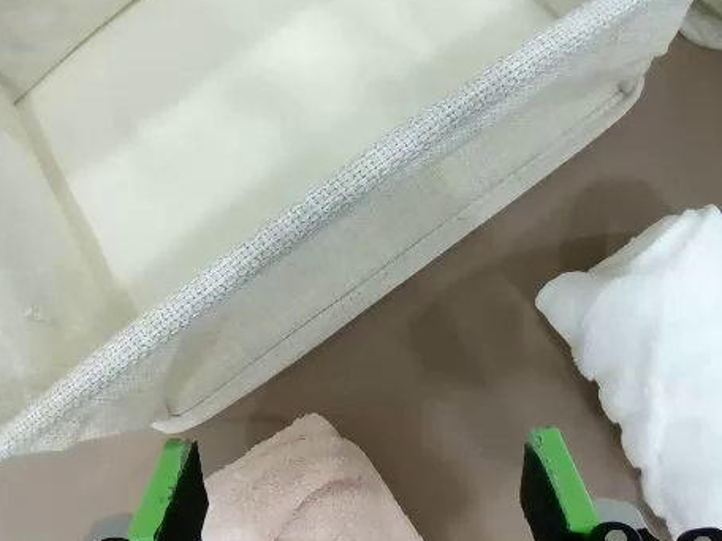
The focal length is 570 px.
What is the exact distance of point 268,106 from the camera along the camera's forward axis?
25.2 cm

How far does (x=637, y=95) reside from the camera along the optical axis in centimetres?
22.9

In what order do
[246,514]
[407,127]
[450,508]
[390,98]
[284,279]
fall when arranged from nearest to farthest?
[407,127]
[284,279]
[246,514]
[450,508]
[390,98]

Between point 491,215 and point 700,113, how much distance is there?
0.12 meters

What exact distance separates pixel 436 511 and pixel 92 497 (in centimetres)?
16.2

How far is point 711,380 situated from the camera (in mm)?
156

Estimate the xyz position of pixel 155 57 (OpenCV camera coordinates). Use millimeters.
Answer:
(-103, -108, 264)

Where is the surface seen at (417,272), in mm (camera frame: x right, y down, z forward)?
(23, 1, 235)

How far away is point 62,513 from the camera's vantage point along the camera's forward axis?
242 millimetres

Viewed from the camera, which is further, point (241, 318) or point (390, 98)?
point (390, 98)

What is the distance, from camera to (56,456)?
9.70 inches

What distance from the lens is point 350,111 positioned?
247mm

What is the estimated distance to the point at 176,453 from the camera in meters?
0.12

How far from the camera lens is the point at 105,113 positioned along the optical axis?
26.3 centimetres

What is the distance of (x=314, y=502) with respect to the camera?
0.17m

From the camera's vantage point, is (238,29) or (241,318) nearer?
(241,318)

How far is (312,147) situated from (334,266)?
104 millimetres

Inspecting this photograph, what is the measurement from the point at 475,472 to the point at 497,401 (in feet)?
0.10

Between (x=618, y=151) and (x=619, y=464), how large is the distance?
13.5cm

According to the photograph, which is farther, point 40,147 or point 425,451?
point 40,147

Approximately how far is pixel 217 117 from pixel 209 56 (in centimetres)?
3.5

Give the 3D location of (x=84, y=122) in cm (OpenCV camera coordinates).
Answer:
(-14.0, -7.6, 26.4)

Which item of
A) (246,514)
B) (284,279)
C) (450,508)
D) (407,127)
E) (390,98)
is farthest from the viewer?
(390,98)
